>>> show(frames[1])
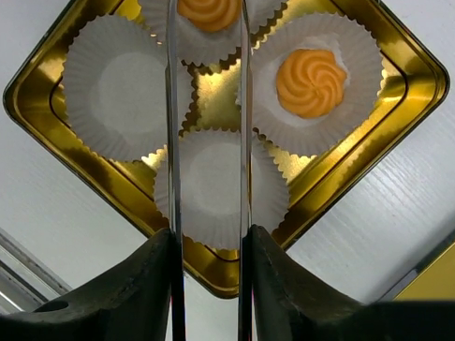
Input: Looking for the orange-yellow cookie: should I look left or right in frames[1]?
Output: Right
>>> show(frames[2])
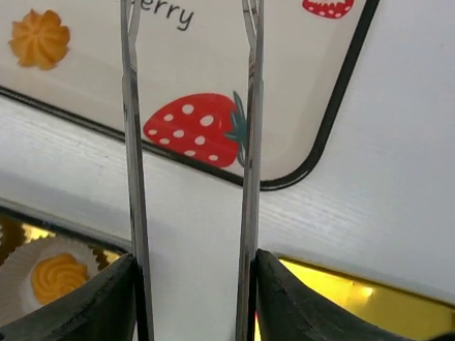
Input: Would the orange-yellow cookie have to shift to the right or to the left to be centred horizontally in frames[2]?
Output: Right
